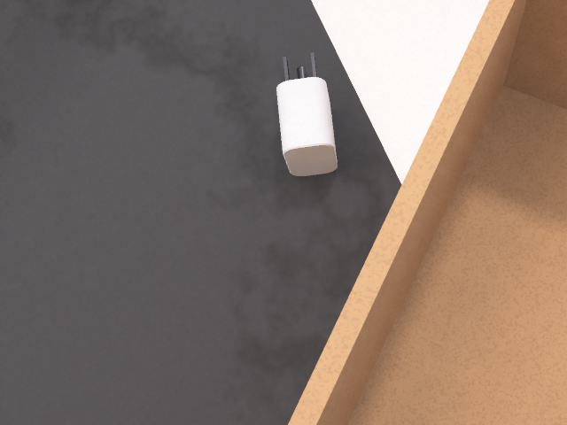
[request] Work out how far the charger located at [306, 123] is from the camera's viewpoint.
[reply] 363mm
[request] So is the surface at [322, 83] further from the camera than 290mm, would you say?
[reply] yes
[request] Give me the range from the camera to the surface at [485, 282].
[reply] 369mm
